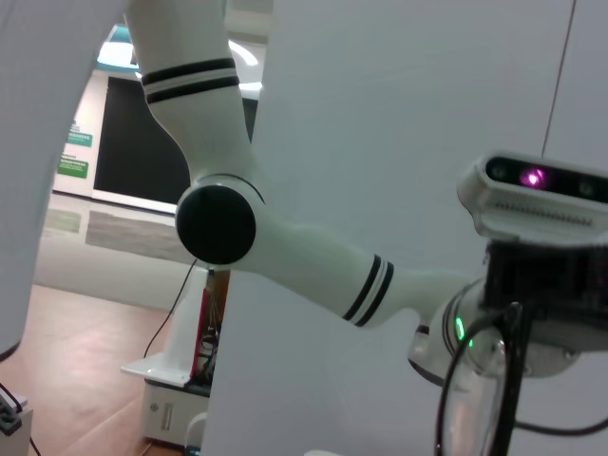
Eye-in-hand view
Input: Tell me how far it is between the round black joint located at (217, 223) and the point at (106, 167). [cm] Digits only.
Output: 333
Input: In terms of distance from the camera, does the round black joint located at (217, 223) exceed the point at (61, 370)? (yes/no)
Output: No.
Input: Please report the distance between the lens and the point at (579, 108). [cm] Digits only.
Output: 66
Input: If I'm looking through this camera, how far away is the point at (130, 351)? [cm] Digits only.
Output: 239
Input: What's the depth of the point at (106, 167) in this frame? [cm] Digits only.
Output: 348
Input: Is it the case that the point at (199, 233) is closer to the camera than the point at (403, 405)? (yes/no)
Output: Yes.
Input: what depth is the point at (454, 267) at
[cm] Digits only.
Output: 67
